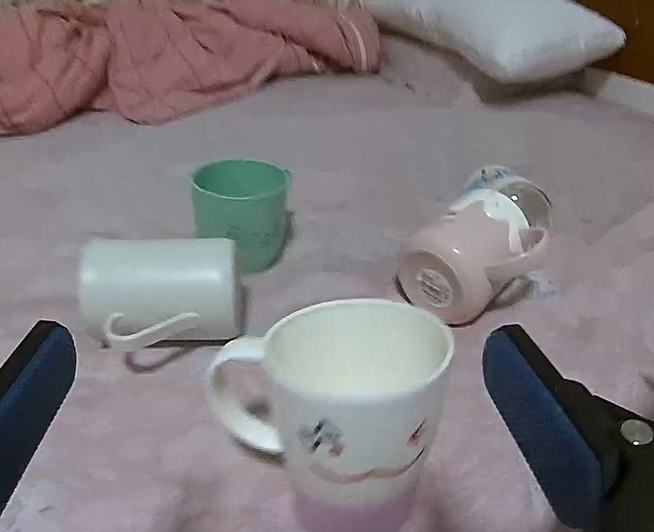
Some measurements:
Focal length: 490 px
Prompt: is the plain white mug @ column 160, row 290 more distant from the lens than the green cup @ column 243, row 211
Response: nope

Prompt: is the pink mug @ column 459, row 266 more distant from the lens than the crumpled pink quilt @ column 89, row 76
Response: nope

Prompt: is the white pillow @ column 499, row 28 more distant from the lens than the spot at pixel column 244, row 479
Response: yep

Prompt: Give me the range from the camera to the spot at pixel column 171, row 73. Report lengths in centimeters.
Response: approximately 100.0 centimeters

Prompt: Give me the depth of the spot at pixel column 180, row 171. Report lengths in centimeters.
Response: approximately 67.1 centimeters

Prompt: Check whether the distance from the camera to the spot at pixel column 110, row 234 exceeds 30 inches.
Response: nope

